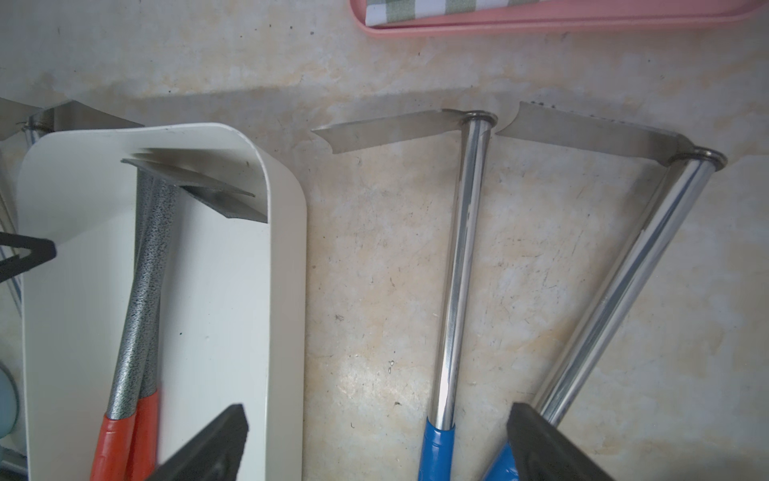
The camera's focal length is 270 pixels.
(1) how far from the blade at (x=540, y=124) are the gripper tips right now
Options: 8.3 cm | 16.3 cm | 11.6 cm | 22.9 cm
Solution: 22.9 cm
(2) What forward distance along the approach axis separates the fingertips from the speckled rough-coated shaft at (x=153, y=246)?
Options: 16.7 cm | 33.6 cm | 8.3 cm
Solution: 16.7 cm
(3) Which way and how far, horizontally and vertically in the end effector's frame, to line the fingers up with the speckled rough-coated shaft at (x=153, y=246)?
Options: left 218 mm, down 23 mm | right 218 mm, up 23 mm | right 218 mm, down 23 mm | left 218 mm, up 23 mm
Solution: left 218 mm, down 23 mm
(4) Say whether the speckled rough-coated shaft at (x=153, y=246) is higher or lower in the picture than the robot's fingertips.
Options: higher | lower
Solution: higher
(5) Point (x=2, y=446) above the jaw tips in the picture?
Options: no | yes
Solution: no
